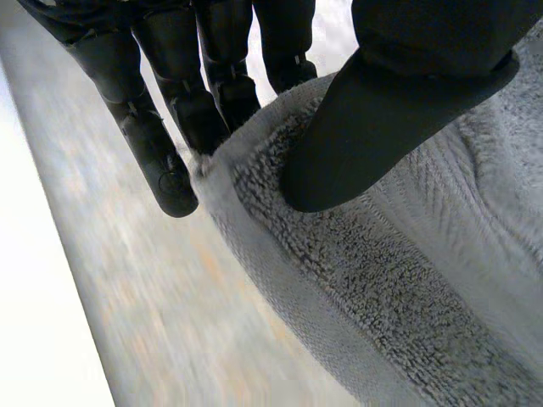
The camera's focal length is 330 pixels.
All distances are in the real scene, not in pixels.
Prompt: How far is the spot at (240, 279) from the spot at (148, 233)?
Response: 0.192 m

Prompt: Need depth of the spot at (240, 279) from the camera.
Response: 0.538 m

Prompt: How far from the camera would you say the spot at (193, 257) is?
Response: 0.565 m

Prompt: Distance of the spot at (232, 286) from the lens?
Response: 0.536 m

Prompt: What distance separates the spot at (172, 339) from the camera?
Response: 0.517 m

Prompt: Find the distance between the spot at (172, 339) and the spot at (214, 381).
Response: 0.092 m

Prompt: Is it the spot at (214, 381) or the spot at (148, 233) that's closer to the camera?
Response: the spot at (214, 381)

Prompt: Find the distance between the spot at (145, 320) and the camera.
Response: 0.536 m

